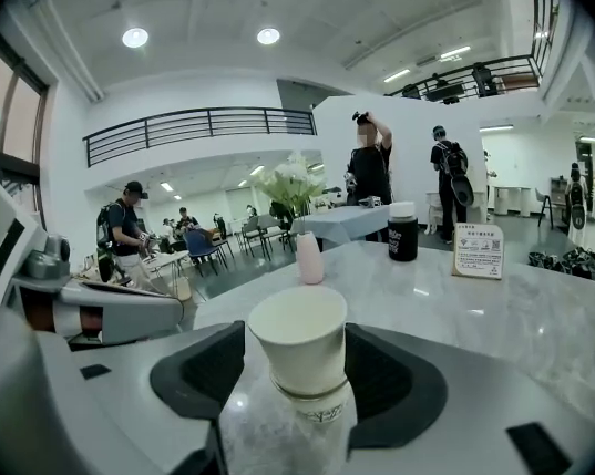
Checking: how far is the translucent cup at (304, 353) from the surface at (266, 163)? Best guess: 17.2 feet.
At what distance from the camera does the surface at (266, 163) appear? 15.5 feet from the camera.
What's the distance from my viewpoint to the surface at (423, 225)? 9.1 feet or so.
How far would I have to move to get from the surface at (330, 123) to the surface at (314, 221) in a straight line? About 12.9 feet apart.
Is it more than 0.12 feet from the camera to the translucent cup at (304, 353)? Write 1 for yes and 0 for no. 1
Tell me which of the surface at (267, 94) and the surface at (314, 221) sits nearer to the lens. The surface at (314, 221) is in front.
